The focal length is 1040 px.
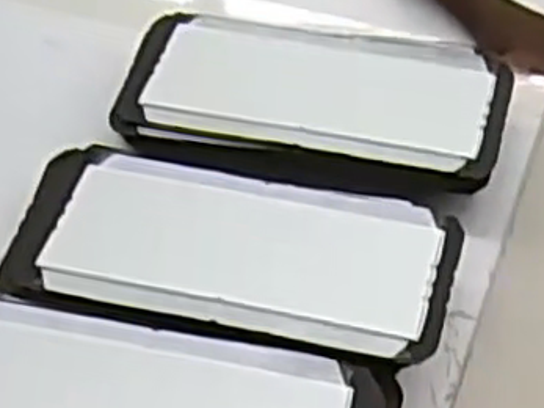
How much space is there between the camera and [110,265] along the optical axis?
0.403 meters

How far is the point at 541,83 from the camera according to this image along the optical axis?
47.7 centimetres

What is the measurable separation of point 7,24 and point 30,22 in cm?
1.2

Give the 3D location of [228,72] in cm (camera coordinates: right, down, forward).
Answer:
(-1.9, -5.8, 46.7)

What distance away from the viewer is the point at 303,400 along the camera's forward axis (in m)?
0.361

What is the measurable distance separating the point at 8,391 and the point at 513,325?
0.189m

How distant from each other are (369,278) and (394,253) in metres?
0.014

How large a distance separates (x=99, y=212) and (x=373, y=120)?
12.1 cm

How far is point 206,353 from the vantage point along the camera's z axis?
0.377m

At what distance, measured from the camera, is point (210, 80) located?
18.32 inches

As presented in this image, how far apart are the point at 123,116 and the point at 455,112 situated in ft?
0.468

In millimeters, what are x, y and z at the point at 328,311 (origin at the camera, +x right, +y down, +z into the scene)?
(21, 39, 383)

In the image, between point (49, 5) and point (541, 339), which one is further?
point (49, 5)

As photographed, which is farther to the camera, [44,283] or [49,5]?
[49,5]

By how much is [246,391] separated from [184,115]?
0.139m

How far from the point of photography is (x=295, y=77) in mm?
463

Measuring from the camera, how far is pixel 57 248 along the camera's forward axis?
1.344 ft

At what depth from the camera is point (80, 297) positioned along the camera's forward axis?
39.6 cm

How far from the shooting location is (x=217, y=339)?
38.1 cm

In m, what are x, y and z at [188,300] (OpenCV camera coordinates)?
(-0.030, 0.036, 0.392)
